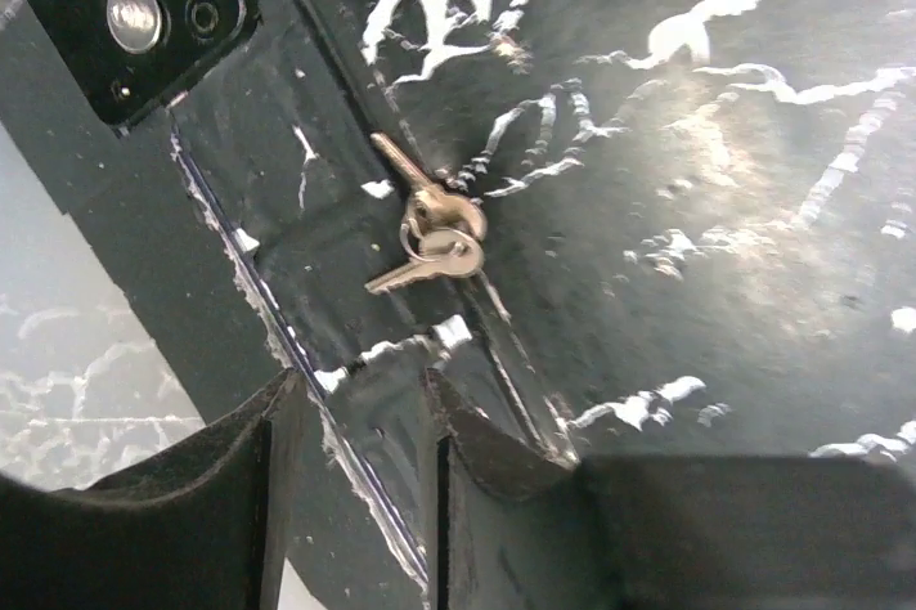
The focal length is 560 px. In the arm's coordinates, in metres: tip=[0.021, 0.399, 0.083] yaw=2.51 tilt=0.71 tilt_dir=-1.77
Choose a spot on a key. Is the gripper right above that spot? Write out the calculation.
Key: at (452, 251)
Spot straight below the gripper: (422, 321)
Offset right in the picture ≈ 0.011 m
Offset up in the picture ≈ 0.027 m
Picture right, in the arm's axes = (cos(yaw), sin(yaw)) = (cos(2.51), sin(2.51)) = (-0.807, 0.590)
Picture up, in the arm's axes = (-sin(yaw), cos(yaw)) = (-0.590, -0.807)
Move = offset right · picture right + offset up · picture up = 0.011 · (-0.807, 0.590) + 0.027 · (-0.590, -0.807) = (-0.025, -0.015) m
New position = tip + move = (0.021, 0.399) + (-0.025, -0.015) = (-0.004, 0.384) m
Distance to move = √((-0.025)² + (-0.015)²) = 0.029 m
Lined up (within 0.02 m)? 0.029 ≥ 0.02, so no
